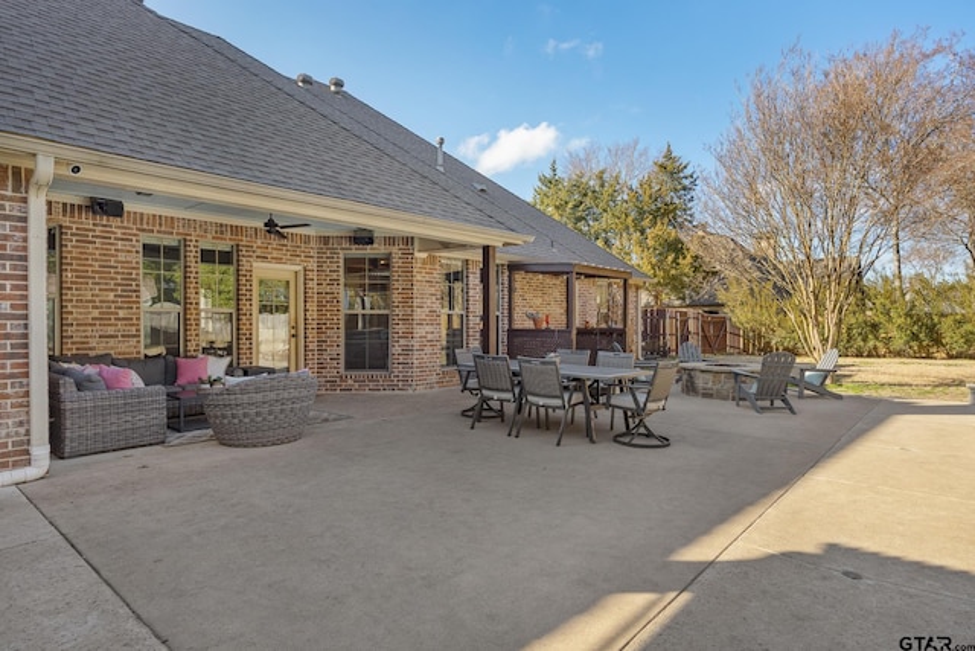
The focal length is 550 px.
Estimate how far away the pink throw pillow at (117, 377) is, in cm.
611.7
